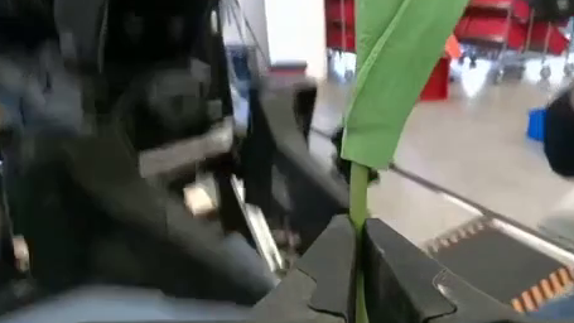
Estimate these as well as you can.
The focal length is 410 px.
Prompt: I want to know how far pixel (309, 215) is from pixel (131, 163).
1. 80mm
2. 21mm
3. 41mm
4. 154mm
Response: 1. 80mm

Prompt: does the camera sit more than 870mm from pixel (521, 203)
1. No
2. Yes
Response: 2. Yes

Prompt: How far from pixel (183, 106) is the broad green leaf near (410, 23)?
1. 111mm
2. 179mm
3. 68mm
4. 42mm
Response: 1. 111mm

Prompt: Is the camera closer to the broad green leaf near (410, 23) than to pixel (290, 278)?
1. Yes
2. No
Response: 2. No

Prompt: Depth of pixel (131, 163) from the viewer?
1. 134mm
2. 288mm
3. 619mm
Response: 1. 134mm

